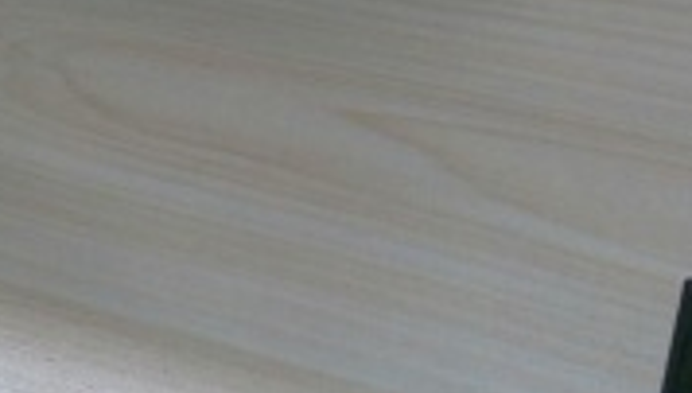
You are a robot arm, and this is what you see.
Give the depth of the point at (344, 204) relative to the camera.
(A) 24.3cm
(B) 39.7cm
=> A
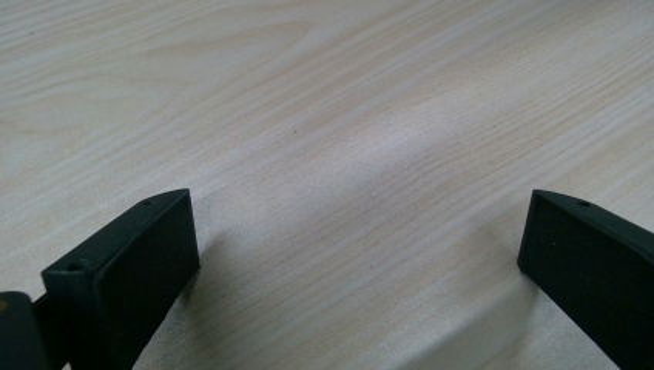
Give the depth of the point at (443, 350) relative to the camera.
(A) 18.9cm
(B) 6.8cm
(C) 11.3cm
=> C
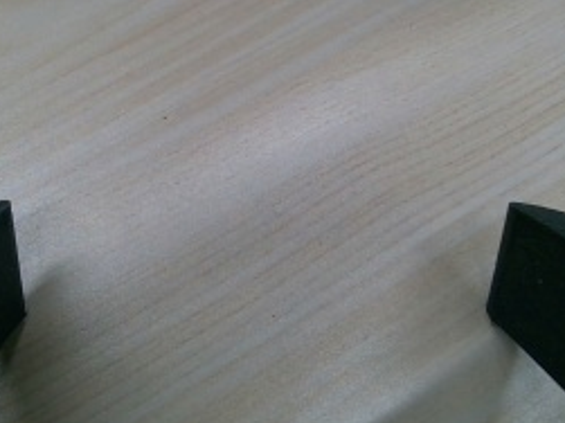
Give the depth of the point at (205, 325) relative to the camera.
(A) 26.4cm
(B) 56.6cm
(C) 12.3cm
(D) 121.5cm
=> C
